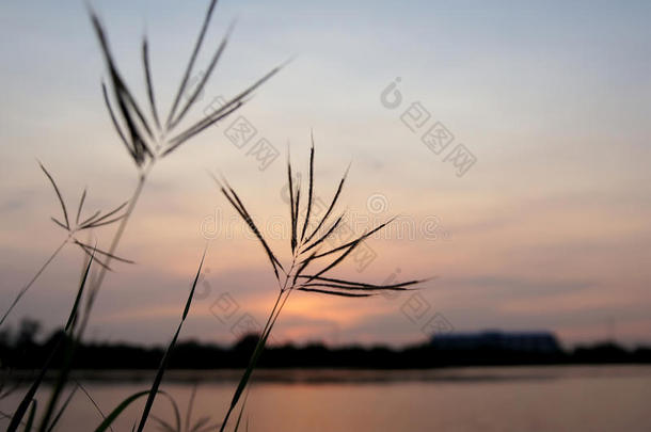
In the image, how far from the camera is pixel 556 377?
166ft

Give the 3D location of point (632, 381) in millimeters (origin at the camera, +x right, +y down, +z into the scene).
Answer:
(18040, 9726, 41250)

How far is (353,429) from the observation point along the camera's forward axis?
65.5ft

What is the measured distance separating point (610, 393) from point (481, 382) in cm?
1355

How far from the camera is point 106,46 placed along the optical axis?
4.36 feet

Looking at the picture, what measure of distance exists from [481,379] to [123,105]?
51312 mm

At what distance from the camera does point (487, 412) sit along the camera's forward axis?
23.7 m

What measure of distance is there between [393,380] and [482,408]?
24043 mm

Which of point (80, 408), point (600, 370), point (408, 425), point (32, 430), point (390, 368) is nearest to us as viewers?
point (32, 430)

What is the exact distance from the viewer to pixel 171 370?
6228cm

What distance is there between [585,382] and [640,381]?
336cm

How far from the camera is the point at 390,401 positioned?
28453 mm

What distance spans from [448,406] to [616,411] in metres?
5.68

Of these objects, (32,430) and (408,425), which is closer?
(32,430)

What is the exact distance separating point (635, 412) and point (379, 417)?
8706mm

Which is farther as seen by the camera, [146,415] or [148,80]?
[146,415]

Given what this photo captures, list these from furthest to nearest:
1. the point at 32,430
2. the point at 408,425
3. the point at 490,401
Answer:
the point at 490,401
the point at 408,425
the point at 32,430

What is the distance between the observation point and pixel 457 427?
19.4 m

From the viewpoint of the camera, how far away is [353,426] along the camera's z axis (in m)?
20.7

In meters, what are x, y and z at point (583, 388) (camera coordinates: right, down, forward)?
(12.93, 8.67, 35.19)

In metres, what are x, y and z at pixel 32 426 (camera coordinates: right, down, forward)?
(-0.75, 0.54, 1.79)

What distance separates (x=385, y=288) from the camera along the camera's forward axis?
2.06 metres

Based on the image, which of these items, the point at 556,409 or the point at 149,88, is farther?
the point at 556,409
